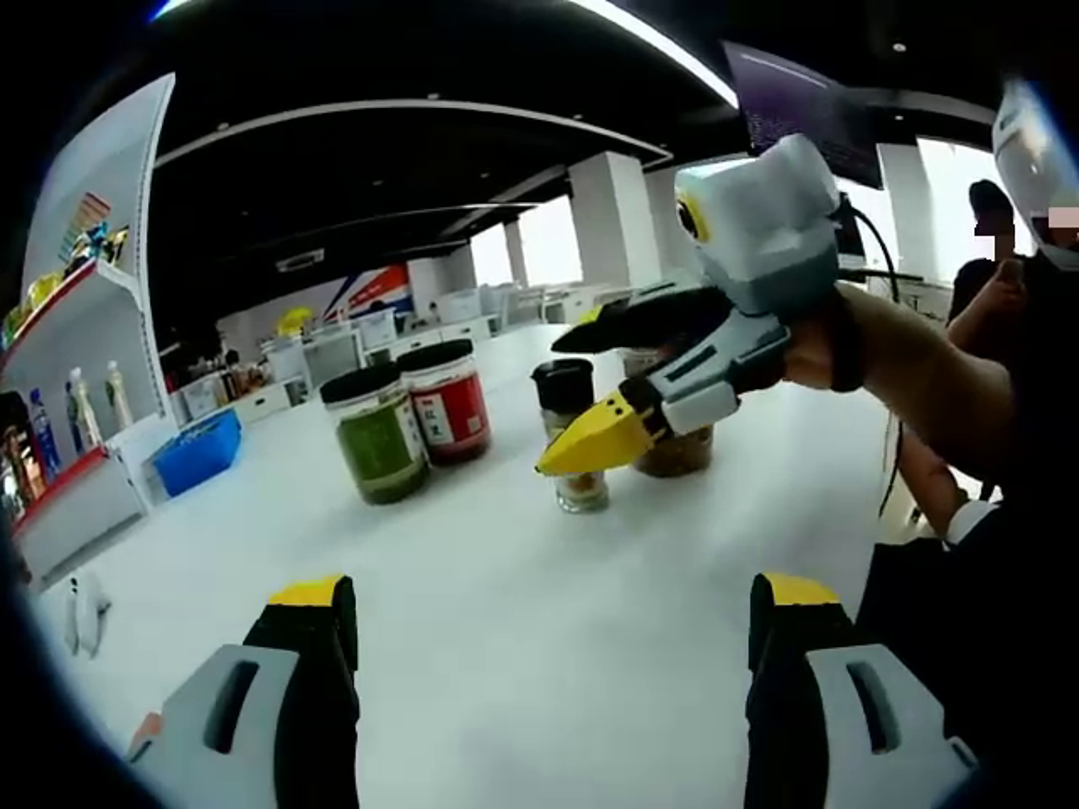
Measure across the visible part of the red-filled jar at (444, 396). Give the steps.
True span ≈ 12.6 cm
Edge pixels: (432, 345), (461, 461)
Span in the image = √((461 − 432)² + (461 − 345)²) = 120 px
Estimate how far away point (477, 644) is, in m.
0.160
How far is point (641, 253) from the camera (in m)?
4.092
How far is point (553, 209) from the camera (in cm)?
504.3
